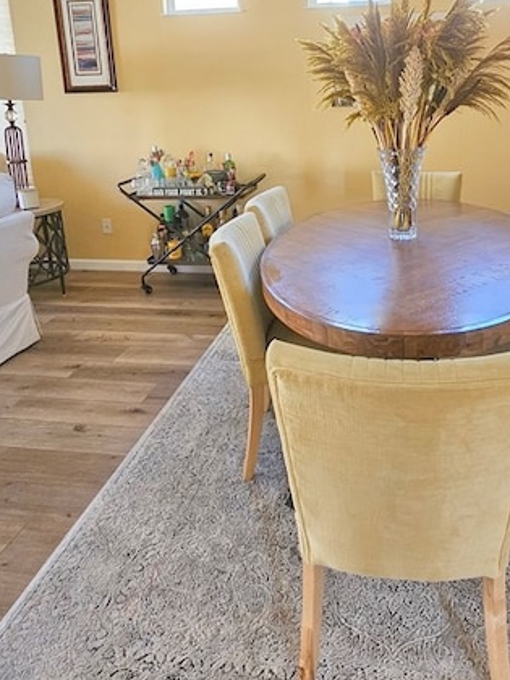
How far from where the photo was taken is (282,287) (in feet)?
4.99

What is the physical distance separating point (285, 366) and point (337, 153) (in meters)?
2.90

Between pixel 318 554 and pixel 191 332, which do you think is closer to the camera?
pixel 318 554

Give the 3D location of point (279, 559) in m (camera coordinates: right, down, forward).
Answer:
(0.09, 0.62, 1.82)

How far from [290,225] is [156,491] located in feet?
3.76

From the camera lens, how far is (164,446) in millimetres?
2371

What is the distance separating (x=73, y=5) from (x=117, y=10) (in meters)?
0.32

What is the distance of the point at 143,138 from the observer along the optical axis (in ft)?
12.8

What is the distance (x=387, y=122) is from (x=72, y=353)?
7.33 feet

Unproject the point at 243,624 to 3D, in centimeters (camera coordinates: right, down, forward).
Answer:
(-1, 71, 165)

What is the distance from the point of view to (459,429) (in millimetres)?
958

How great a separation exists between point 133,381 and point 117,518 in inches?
36.0

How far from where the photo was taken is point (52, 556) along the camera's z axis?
6.38ft

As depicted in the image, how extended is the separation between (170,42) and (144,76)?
0.31 metres

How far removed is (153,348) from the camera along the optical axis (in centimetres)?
316

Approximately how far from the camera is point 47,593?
71.7 inches

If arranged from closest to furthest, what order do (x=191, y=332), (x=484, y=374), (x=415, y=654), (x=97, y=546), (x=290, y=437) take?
(x=484, y=374), (x=290, y=437), (x=415, y=654), (x=97, y=546), (x=191, y=332)

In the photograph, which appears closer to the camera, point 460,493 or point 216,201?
point 460,493

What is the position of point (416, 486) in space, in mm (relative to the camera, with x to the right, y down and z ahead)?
(304, 254, 1048)

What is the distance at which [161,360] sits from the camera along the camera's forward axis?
3.04m

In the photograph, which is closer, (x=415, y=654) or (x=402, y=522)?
(x=402, y=522)

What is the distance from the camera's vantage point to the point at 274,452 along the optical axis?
231 centimetres

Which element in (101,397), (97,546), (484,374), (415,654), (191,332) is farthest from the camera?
(191,332)
